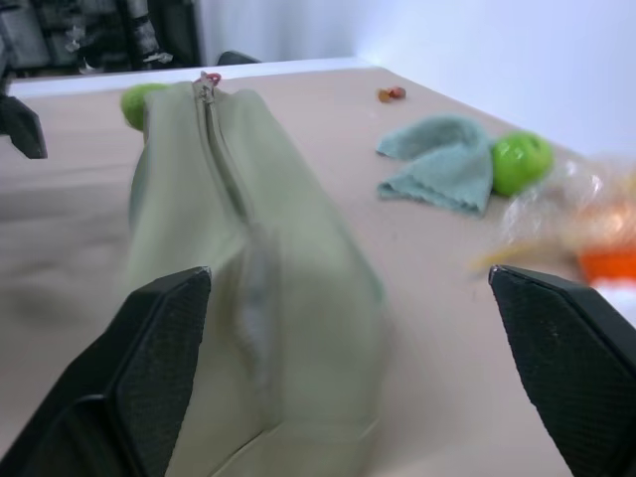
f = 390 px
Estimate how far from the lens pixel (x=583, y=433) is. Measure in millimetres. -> 68 millimeters
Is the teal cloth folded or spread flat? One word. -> Folded
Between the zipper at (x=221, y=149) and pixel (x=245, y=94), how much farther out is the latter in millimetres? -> 40 millimeters
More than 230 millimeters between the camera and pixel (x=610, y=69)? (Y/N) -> Y
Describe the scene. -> A pale green zippered pouch stands on a beige tabletop between dark gripper fingers. Behind it are a folded teal cloth, round green objects and some small reddish items. Blurry clear plastic and something orange are at the right edge.
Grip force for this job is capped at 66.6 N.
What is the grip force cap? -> The grip force is capped at 66.6 N.
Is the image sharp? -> No, the photo is soft and blurry, especially at the right side and in the foreground.
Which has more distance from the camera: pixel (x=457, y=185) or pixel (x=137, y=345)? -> pixel (x=457, y=185)
